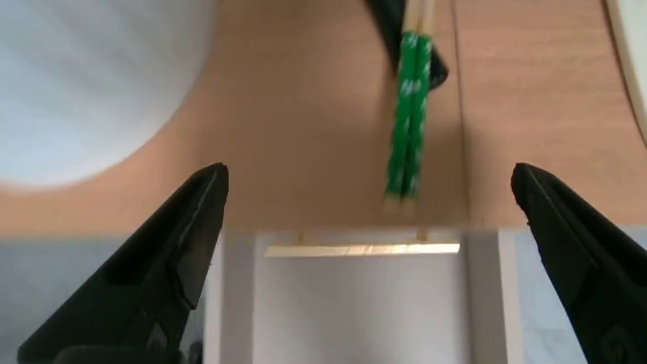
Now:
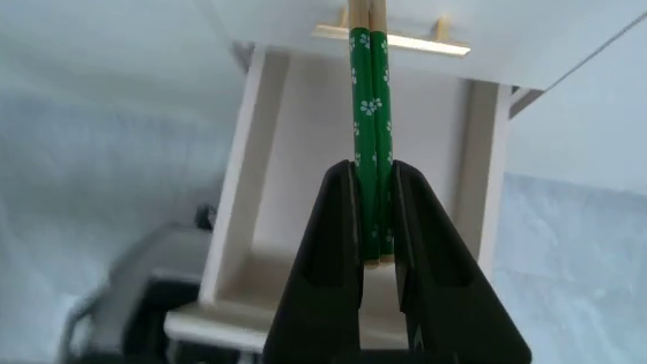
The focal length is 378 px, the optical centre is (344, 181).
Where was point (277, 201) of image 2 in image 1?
[274, 359]
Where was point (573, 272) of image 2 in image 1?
hidden
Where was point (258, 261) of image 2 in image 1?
out of view
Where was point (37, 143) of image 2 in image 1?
[9, 293]
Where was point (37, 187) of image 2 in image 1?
[17, 341]
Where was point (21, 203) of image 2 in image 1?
[2, 363]
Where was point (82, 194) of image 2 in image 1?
hidden
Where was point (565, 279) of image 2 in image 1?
hidden
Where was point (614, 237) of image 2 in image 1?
hidden
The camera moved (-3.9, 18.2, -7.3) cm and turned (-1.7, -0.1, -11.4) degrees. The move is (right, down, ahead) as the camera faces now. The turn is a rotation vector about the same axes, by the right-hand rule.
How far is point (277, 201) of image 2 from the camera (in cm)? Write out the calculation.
Match in image 1: (274, 359)
Lens distortion: small
Corrected for the turn = (274, 359) rotated by (1.7, 0.1, 11.4) degrees = (243, 329)
Shift in y = 329 − 201 = 128 px
Pixels from centre = 329 − 181 = 148 px
Depth = (focal length × move down − pixels from centre × move ahead) / shift = (378 × 18.2 − 148 × (-7.3)) / 128 = (6879.6 − (-1080.4)) / 128 = 7960 / 128 = 62.2 cm
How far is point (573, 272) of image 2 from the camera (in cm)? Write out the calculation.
Match in image 1: hidden, so can't triangulate
Depth by eye ≈ 92.6 cm
